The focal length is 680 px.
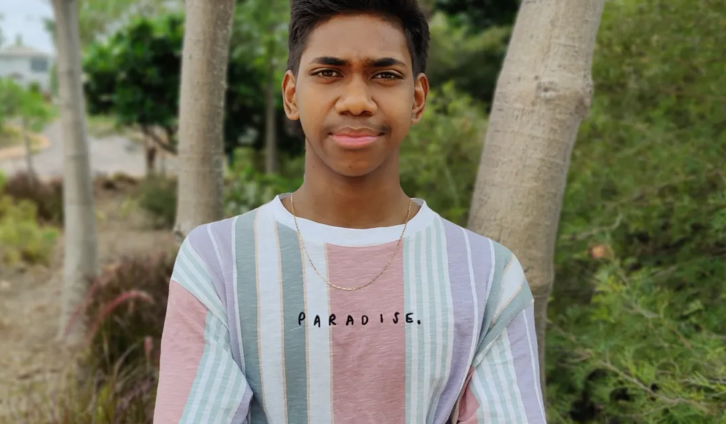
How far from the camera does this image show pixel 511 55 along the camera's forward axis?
206 centimetres

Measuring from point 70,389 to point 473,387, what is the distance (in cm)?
217

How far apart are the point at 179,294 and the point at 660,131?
6.97 ft

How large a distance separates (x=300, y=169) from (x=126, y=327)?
363 centimetres

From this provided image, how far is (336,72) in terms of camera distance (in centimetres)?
136

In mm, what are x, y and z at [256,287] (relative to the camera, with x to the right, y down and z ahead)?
(-219, 155, 1403)

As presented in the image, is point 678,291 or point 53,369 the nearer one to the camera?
point 678,291

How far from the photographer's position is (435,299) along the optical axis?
143cm

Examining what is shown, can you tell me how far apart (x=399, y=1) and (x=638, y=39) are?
1894 millimetres

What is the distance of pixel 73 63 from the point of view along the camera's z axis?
4.39 m

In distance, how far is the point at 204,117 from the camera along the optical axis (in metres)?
2.40

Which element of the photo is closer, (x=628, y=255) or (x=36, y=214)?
(x=628, y=255)

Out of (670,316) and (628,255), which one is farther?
(628,255)

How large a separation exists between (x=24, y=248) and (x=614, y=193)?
592 centimetres

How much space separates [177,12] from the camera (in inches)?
328

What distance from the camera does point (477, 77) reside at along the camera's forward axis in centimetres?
874

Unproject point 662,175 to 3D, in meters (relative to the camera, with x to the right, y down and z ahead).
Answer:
(1.17, -0.14, 2.68)

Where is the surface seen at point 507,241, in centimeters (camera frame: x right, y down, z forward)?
(42, 8, 199)

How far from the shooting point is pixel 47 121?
16.2 metres

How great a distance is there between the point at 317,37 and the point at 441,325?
0.64 m

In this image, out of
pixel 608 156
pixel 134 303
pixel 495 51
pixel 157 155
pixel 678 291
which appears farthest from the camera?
pixel 157 155

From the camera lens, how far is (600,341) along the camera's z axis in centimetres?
226

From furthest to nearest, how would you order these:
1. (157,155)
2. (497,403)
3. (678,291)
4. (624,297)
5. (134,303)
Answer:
(157,155) > (134,303) > (678,291) > (624,297) > (497,403)
